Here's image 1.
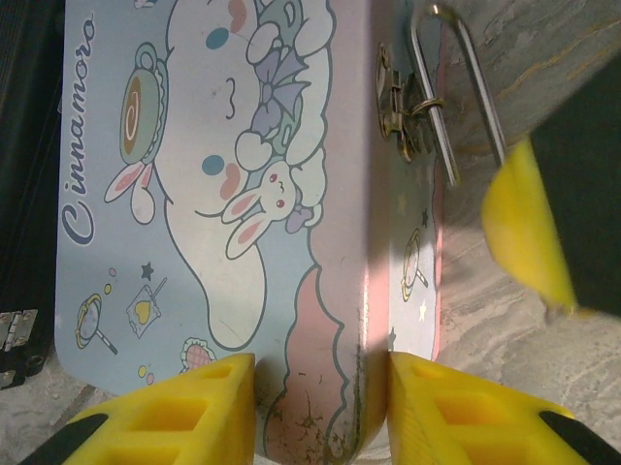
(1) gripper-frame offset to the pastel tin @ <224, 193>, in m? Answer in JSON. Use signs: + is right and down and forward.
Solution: {"right_m": -0.025, "down_m": -0.038, "forward_m": 0.025}
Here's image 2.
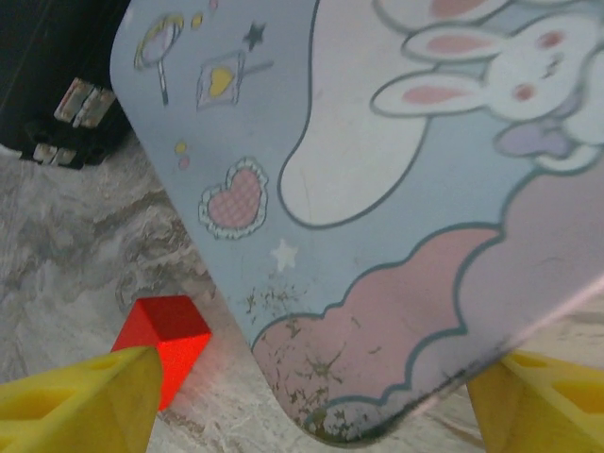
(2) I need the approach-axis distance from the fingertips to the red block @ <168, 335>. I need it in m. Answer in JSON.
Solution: {"answer_m": 0.061}
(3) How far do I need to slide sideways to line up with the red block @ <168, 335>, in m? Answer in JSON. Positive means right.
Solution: {"right_m": -0.065}
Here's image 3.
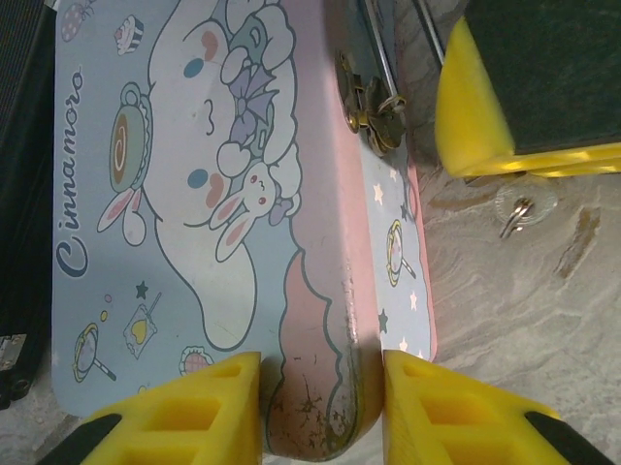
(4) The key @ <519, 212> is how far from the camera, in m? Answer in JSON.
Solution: {"answer_m": 0.131}
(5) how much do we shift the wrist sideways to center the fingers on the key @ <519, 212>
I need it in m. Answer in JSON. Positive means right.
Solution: {"right_m": 0.069}
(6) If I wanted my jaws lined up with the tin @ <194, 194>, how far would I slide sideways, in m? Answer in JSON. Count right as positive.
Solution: {"right_m": -0.038}
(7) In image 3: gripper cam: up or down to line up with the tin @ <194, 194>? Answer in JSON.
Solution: {"answer": "up"}
